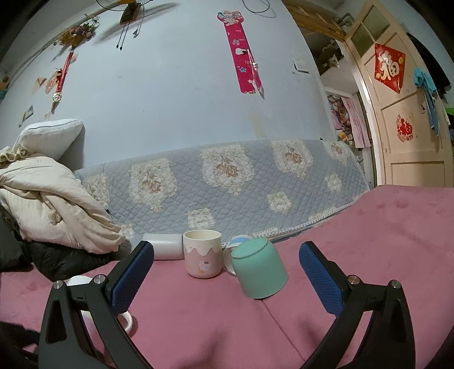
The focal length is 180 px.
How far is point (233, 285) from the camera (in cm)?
31.8
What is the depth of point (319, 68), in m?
1.816
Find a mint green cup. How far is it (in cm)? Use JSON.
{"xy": [259, 272], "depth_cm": 26.2}
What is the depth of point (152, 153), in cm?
69.9
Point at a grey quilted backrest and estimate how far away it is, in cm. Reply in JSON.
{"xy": [227, 182], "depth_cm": 63.7}
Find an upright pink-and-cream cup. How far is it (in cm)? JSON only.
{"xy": [202, 254], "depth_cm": 32.8}
